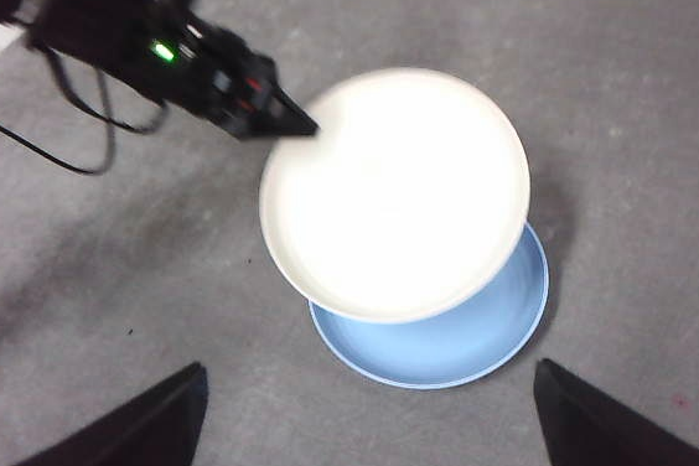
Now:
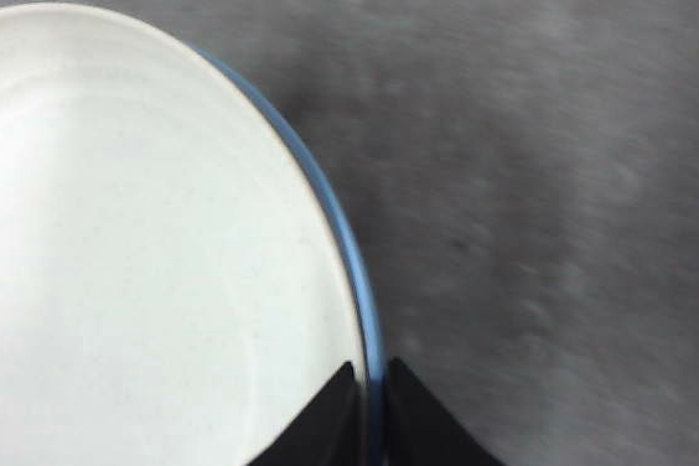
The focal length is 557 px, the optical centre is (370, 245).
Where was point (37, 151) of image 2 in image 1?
[339, 139]
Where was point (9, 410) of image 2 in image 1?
[302, 223]
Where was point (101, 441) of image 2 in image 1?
[340, 240]
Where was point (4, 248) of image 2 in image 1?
[315, 168]
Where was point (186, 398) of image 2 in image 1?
[378, 231]
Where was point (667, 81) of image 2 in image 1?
[571, 197]
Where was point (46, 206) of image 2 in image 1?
[338, 158]
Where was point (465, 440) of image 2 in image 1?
on the gripper
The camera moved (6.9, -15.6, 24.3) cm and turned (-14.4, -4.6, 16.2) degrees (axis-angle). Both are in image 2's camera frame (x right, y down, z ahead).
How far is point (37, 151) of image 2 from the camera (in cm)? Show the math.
Same point in image 1: (339, 139)
Lens distortion: small
With the camera's turn undone = (339, 139) rotated by (14.4, 4.6, -16.2) degrees = (331, -6)
Disparity in x = 331 − 37 = 294 px
Pixels from centre = 331 − 370 = -39 px
Depth = (focal length × move right − pixels from centre × move ahead) ÷ disparity = (557 × 6.9 − (-39) × 24.3) ÷ 294 = (3843.3 − (-947.7)) ÷ 294 = 4791 ÷ 294 = 16.3 cm
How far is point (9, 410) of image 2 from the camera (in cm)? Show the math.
Same point in image 1: (302, 223)
Lens distortion: small
With the camera's turn undone = (302, 223) rotated by (14.4, 4.6, -16.2) degrees = (321, 95)
Disparity in y = 95 − 410 = -315 px
Pixels from centre = 95 − 245 = -150 px
Depth = (focal length × move down − pixels from centre × move ahead) ÷ disparity = (557 × (-15.6) − (-150) × 24.3) ÷ (-315) = (-8689.2 − (-3645)) ÷ (-315) = -5044.2 ÷ (-315) = 16.0 cm
